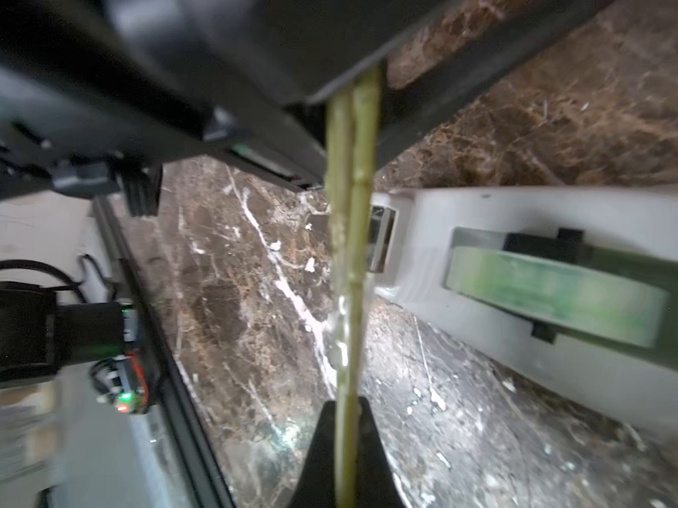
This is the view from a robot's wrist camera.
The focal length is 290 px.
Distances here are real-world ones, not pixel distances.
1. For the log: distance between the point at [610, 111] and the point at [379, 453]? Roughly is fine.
About 0.14 m
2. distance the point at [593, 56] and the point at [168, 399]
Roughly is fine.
About 0.41 m
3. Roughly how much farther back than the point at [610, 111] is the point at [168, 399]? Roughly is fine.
About 0.20 m
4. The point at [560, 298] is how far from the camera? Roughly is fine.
About 0.07 m
